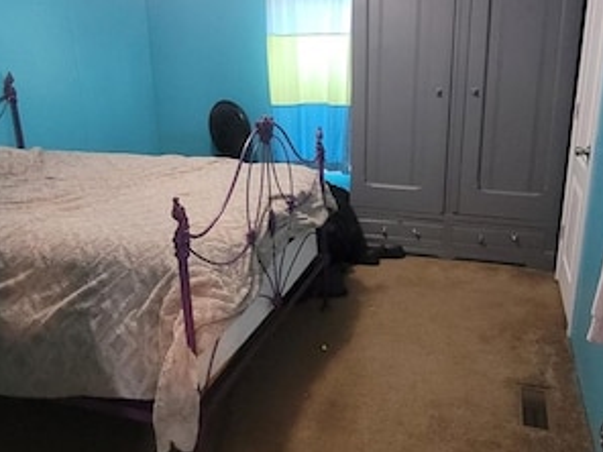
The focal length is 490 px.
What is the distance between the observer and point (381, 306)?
9.20ft

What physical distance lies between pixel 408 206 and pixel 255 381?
1.74m

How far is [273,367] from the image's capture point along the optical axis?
231 cm

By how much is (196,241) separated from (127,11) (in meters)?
3.11

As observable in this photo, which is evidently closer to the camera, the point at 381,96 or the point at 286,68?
the point at 381,96

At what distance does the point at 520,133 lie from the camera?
3036 millimetres

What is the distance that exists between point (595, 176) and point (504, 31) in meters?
1.37

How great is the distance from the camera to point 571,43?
2773mm

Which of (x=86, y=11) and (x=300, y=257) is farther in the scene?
(x=86, y=11)

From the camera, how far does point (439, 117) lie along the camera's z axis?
317cm

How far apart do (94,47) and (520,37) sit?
2.98 m

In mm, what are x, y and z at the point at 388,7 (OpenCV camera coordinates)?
(577, -1451, 3082)

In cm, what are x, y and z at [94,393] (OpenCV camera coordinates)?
(-61, 49, 153)

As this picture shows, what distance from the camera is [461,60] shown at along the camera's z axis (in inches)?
119

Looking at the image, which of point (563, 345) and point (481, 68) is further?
point (481, 68)

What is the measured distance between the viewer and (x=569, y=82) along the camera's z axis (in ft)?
9.34

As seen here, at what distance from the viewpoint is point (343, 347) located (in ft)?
7.99

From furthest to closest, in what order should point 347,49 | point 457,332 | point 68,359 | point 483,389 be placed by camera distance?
point 347,49 → point 457,332 → point 483,389 → point 68,359

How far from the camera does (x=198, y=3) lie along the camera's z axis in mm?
4019

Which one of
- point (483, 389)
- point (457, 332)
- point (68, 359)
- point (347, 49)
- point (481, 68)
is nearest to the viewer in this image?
point (68, 359)

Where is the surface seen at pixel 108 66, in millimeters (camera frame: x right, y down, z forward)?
(-1479, -1254, 3769)

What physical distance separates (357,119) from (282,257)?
5.21 ft

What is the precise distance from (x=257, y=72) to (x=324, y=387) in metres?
2.79
